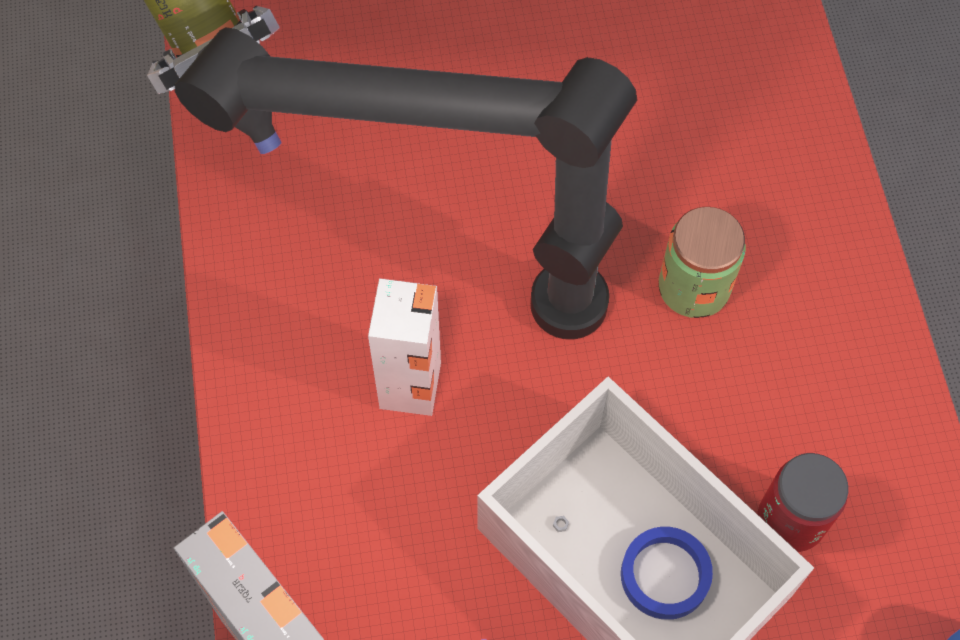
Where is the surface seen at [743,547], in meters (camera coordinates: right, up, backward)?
(0.292, -0.252, -1.596)

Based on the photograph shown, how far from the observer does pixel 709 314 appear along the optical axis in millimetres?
1752

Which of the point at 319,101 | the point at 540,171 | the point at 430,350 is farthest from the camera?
the point at 540,171

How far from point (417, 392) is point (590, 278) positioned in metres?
0.238

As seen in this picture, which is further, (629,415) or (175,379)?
(175,379)

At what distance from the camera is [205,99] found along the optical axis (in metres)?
1.442

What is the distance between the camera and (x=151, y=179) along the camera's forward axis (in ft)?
9.325

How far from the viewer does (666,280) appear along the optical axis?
1.725m

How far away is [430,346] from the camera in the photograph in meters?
1.565

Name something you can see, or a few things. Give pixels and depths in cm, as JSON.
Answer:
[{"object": "box", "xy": [405, 346], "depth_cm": 153.3}]

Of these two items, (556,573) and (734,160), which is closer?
(556,573)

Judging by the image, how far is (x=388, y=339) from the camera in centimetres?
152.2

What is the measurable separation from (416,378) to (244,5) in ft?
2.154

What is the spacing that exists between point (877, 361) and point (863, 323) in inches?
2.04

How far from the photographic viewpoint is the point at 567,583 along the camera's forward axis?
1497 mm

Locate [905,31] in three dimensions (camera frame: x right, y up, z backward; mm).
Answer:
(887, 601, -3002)

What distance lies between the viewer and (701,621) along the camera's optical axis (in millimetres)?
1599

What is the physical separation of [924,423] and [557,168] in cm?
57.7
